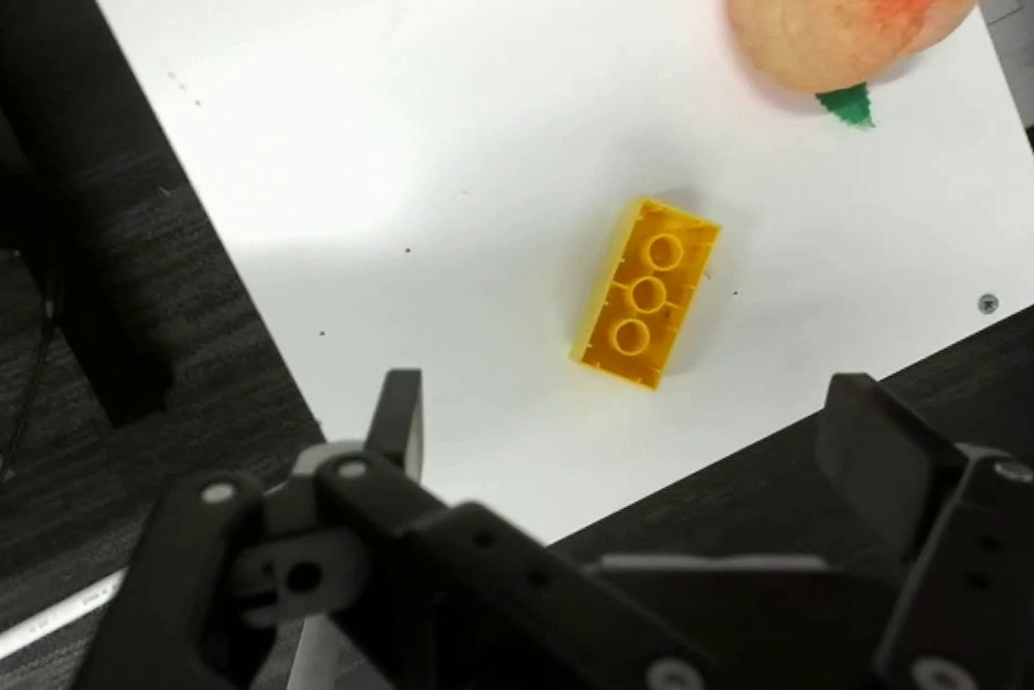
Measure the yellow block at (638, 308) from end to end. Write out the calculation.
Actual size ≈ 6.5 cm
Edges: (612, 374), (678, 208)
Size in the image = √((678 − 612)² + (374 − 208)²) = 179 px
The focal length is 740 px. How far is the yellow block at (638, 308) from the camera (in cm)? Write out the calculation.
Depth = focal length × actual size ÷ size in the image = 740 × 6.5 ÷ 179 = 26.9 cm
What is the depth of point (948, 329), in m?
0.304
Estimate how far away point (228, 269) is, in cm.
102.6
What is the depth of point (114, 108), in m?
1.010
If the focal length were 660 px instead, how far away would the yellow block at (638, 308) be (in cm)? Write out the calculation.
Depth = focal length × actual size ÷ size in the image = 660 × 6.5 ÷ 179 = 24.0 cm
